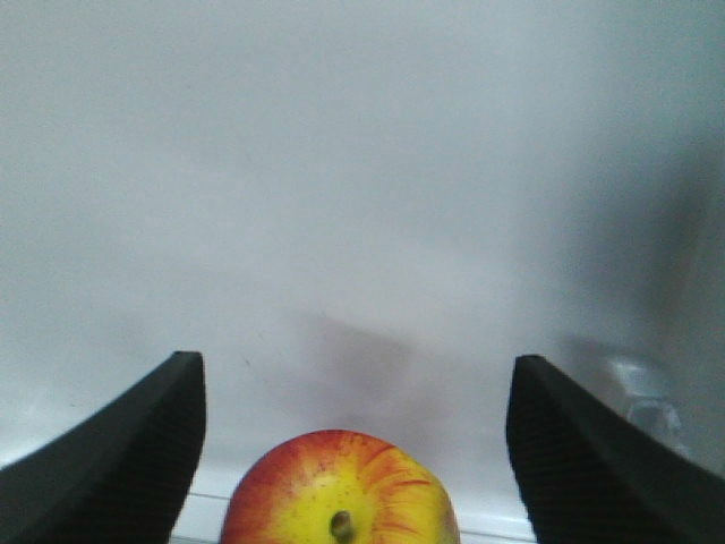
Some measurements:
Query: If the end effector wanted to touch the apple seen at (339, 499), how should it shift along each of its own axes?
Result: 0.007m to the left; 0.058m down; 0.030m forward
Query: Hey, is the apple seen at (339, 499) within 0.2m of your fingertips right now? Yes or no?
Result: yes
